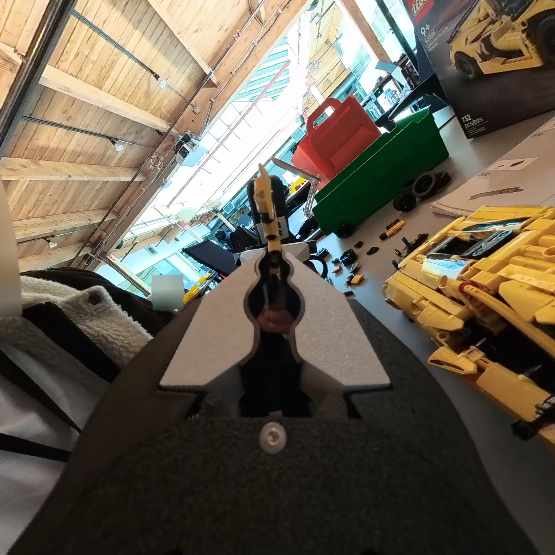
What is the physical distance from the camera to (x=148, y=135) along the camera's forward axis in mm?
4334

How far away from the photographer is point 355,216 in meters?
0.537

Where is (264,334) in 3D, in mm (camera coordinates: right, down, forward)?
(-19, 83, 341)

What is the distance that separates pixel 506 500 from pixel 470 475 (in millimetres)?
112

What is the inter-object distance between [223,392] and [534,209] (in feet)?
0.747

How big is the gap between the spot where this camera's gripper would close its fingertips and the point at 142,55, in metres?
4.497

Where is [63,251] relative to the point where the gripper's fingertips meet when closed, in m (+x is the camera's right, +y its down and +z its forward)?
(-4.358, -0.506, 4.590)

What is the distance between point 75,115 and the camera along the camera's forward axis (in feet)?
9.957

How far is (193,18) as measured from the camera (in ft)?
10.463

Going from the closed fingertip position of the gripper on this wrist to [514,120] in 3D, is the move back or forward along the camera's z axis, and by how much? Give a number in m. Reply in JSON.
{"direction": "forward", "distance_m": 0.211}

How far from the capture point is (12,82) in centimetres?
215.8

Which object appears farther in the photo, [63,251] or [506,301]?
[63,251]

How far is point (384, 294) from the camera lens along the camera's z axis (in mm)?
232

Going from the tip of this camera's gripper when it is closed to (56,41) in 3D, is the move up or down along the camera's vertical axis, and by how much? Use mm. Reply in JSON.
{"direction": "up", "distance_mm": 1937}

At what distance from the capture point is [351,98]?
949 millimetres

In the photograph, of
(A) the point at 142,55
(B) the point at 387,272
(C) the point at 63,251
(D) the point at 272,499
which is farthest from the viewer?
(C) the point at 63,251

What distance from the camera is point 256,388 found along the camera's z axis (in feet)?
0.972

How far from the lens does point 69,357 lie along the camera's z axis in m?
0.261

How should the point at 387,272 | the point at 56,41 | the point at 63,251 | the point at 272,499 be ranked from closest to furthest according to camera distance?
the point at 272,499, the point at 387,272, the point at 56,41, the point at 63,251

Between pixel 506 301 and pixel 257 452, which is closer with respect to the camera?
pixel 257 452

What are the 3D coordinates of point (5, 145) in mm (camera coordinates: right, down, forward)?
(-2600, -1259, 2227)

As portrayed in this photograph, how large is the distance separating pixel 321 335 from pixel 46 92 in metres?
4.158

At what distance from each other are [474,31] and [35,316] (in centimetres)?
67.2

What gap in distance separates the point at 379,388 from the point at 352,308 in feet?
0.106

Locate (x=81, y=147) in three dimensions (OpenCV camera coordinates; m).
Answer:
(-2.945, -1.950, 3.502)

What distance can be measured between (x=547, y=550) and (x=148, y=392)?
0.542ft

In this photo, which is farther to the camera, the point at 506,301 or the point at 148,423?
the point at 506,301
